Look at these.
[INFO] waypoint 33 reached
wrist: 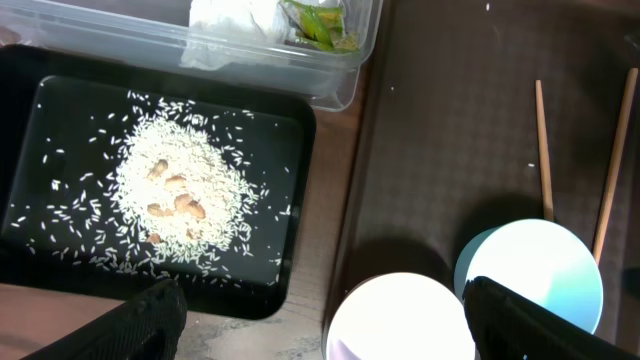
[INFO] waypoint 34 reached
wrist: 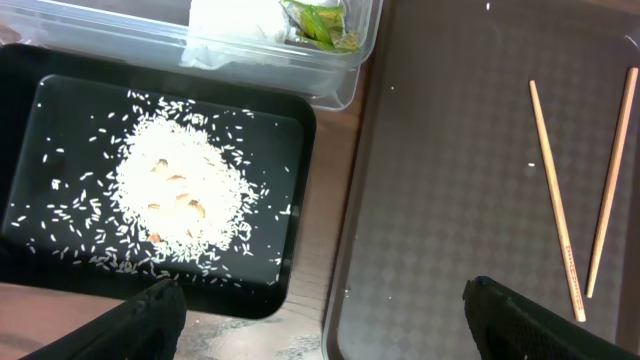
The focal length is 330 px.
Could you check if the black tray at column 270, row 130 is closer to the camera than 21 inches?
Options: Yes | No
Yes
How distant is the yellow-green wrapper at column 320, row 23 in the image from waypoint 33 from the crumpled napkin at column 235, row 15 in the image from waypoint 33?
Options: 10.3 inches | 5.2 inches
5.2 inches
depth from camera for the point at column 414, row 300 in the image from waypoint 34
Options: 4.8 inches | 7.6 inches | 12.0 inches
12.0 inches
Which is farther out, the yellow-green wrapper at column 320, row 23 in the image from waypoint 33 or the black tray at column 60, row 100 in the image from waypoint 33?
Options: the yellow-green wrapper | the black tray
the black tray
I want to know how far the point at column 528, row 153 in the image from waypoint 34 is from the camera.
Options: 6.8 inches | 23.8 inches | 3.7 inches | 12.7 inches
12.7 inches
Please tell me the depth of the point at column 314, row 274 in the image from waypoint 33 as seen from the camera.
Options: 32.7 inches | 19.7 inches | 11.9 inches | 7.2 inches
11.9 inches
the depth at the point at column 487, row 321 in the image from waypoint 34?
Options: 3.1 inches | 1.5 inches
3.1 inches
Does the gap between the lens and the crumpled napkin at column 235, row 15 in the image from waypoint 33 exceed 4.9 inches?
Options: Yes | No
Yes
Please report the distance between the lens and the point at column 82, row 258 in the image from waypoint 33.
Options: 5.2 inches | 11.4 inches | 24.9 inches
11.4 inches
